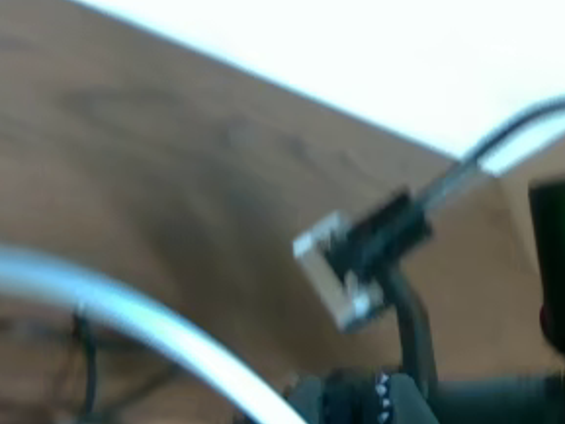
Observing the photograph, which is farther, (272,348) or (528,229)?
(528,229)

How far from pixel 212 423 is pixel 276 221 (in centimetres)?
19.0

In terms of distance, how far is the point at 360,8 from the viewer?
1.927ft

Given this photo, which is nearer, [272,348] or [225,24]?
[272,348]

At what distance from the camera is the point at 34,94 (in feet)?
1.458

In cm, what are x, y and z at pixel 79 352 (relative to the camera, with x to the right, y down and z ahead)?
(-11.4, 8.0, 38.1)

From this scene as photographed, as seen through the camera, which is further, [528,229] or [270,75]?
[528,229]

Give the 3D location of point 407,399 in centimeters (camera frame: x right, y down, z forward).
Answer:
(1.6, 2.4, 8.2)

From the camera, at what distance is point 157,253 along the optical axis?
17.81 inches

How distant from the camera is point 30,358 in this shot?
1.185 ft

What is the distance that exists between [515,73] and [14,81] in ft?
1.804

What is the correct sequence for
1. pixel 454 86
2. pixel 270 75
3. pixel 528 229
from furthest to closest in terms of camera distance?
1. pixel 528 229
2. pixel 454 86
3. pixel 270 75

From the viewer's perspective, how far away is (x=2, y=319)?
0.360m

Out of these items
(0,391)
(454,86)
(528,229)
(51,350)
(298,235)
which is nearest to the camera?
(0,391)

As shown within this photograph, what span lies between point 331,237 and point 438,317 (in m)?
0.460

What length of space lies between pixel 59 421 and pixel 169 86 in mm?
285

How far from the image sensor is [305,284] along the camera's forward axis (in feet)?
1.776

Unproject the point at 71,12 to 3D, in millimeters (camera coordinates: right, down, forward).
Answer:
(-161, -154, 504)

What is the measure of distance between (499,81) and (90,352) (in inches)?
22.35

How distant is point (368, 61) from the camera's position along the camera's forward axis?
0.661 meters

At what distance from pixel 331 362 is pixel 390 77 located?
33.0 centimetres

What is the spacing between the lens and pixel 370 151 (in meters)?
0.732

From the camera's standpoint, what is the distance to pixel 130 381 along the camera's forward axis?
15.48 inches
